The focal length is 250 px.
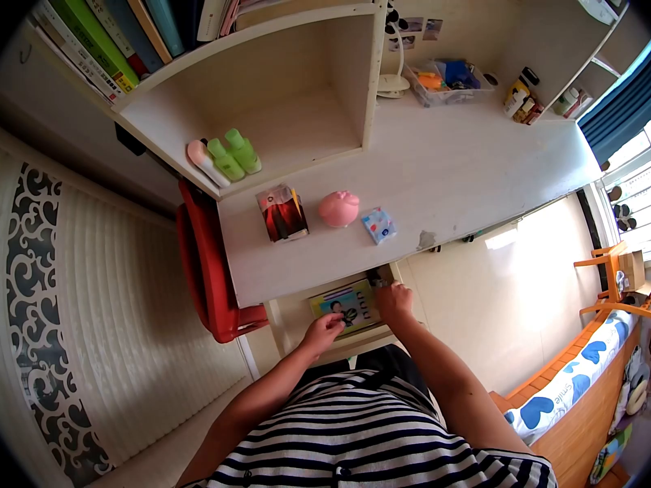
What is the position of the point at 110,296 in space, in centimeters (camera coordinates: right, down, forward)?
(-59.5, 14.1, 48.8)

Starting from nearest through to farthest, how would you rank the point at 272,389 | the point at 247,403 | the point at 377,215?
the point at 247,403, the point at 272,389, the point at 377,215

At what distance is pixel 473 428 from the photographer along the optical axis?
0.205 metres

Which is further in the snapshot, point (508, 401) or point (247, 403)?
point (508, 401)

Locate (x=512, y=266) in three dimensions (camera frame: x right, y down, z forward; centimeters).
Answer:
(115.6, 13.8, 123.1)

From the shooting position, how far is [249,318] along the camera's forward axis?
70.7cm

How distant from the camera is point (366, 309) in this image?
26.38 inches

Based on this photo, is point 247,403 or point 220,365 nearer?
point 247,403

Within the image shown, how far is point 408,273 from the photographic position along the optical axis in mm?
1333

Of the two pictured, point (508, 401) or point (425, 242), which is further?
point (508, 401)

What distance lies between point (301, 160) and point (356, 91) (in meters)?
0.235

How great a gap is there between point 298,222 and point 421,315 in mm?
1106

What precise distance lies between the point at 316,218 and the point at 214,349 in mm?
771

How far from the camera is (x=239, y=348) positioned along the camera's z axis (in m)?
1.147

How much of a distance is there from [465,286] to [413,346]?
1.048 meters

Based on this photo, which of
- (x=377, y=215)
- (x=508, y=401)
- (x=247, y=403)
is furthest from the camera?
(x=508, y=401)

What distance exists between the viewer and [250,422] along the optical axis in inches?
12.00

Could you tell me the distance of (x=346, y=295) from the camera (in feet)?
2.228

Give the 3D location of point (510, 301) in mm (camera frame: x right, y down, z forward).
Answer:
(1120, 350, 1188)

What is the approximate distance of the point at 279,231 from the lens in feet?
1.591

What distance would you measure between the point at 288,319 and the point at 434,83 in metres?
0.799

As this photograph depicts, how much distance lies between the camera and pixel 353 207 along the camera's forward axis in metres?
0.515

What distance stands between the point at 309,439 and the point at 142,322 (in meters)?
0.647
